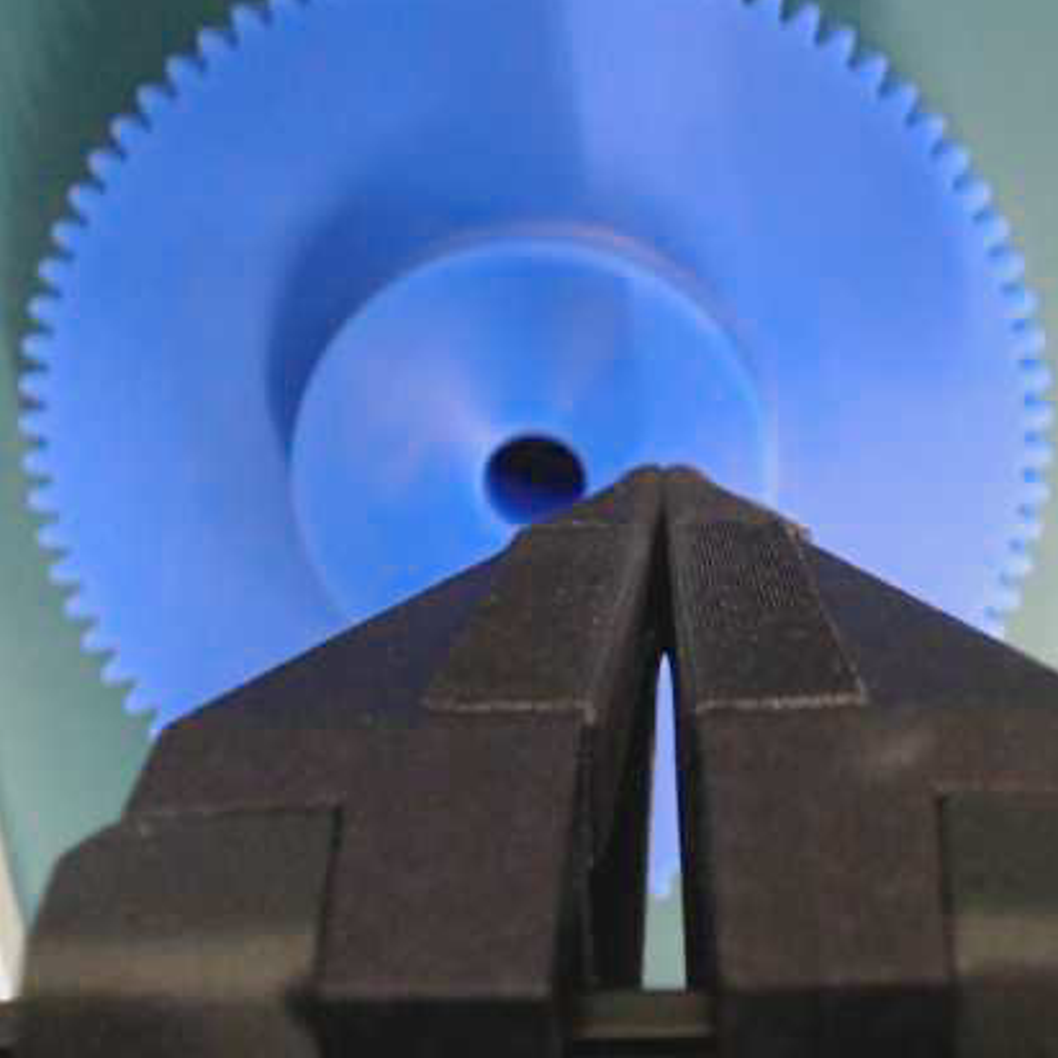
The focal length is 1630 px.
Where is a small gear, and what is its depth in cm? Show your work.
Pixel: (535, 376)
Edge pixels: (29, 358), (1008, 241)
Size in the image = √((1008 - 29)² + (358 - 241)²) = 986 px
Real size ≈ 11.6 cm
Depth = focal length · real size / size in the image = 1630 · 11.6 / 986 = 19.2 cm
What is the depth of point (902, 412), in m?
0.196
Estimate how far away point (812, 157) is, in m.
0.188
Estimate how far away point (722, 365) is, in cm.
18.5
